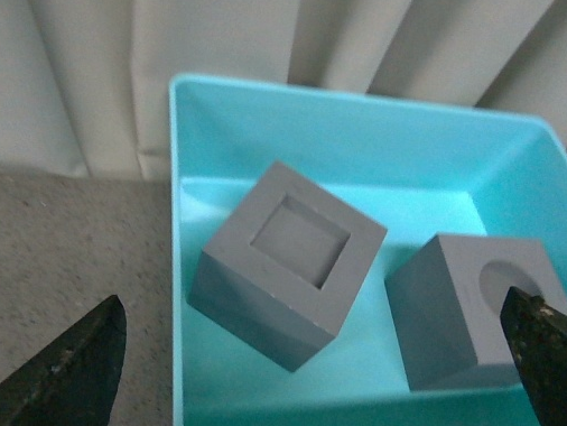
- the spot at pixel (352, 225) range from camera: 0.29 metres.
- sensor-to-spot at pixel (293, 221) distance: 0.29 metres.
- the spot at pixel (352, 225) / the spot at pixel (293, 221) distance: 0.04 metres.
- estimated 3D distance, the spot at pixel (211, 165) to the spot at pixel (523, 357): 0.30 metres.
